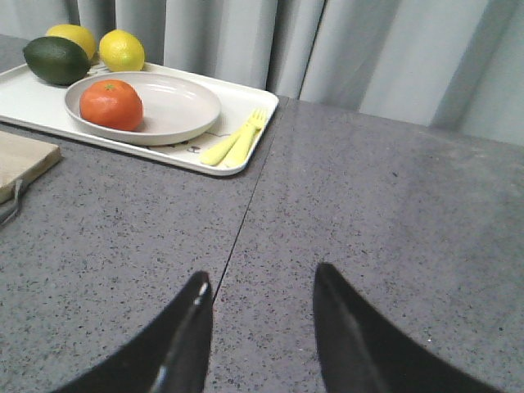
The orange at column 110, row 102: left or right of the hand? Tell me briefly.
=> From what I can see, left.
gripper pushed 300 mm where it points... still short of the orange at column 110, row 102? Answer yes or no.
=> yes
